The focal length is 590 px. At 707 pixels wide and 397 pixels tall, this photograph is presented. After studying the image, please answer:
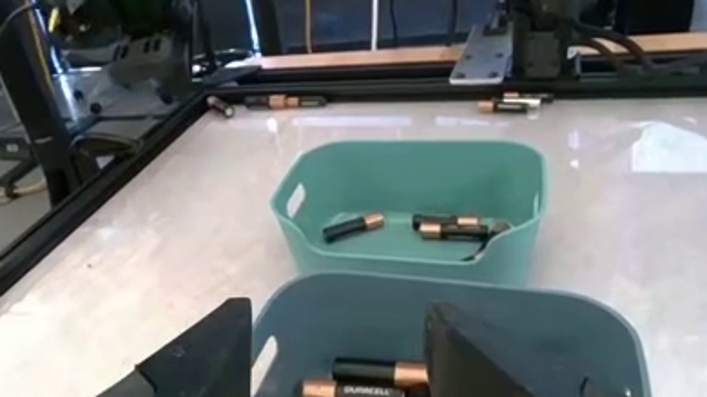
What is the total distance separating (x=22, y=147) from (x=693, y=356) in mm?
3283

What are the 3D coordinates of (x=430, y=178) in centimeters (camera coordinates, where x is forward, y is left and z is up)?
(41.8, -5.1, 1.3)

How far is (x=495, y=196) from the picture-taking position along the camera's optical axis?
0.407 metres

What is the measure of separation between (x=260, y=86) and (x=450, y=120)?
0.235 m

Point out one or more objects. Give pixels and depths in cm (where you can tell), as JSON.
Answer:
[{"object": "green tray", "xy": [410, 194], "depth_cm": 42.8}, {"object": "dark teal tray", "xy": [510, 334]}]

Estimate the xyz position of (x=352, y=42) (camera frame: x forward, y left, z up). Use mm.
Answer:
(2603, 15, 674)

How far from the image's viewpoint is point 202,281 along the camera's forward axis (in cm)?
39.9

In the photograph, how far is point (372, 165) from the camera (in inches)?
16.76

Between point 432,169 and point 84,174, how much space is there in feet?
1.173

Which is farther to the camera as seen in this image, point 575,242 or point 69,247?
point 69,247

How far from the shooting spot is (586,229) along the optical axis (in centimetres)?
40.7

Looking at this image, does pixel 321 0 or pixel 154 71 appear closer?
pixel 154 71

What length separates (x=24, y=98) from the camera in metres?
2.056

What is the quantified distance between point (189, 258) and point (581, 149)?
1.051 feet

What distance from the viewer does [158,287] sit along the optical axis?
1.311 feet

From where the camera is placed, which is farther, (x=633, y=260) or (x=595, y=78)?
(x=595, y=78)

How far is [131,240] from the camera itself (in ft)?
1.494

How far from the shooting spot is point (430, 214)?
0.429m
